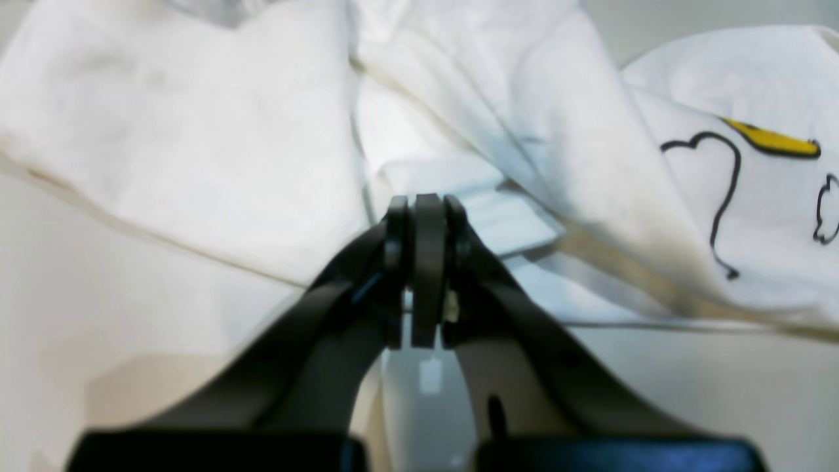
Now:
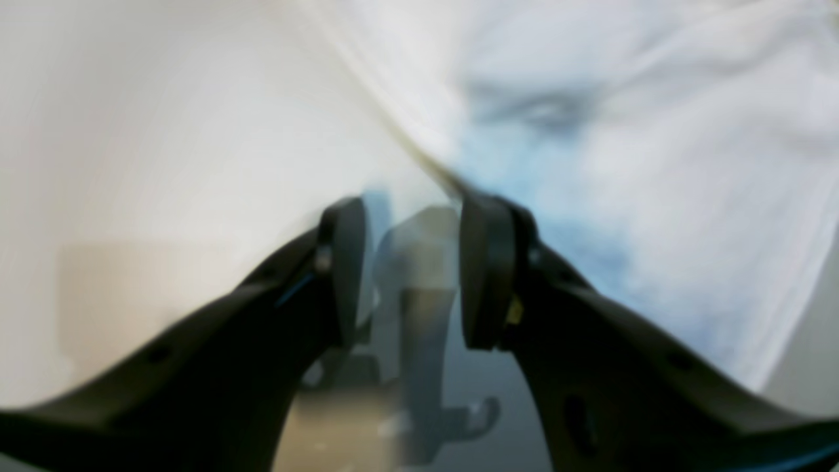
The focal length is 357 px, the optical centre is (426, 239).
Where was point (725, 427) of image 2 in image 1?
on the gripper
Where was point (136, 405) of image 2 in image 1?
on the gripper
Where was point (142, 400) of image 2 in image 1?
on the gripper
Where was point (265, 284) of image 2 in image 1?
on the gripper
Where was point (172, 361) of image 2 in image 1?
on the gripper
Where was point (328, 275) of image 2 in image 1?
on the gripper
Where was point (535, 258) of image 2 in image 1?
on the gripper
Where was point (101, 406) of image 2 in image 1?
on the gripper
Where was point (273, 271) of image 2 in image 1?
on the gripper
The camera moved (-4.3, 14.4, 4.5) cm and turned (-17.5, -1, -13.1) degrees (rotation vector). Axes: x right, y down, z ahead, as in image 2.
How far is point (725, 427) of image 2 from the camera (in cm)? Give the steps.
Same point in image 1: it moves with the camera, so can't triangulate
Depth by eye ≈ 4.4 cm
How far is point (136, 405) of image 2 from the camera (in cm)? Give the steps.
Same point in image 1: it moves with the camera, so can't triangulate
Depth by eye ≈ 4.8 cm
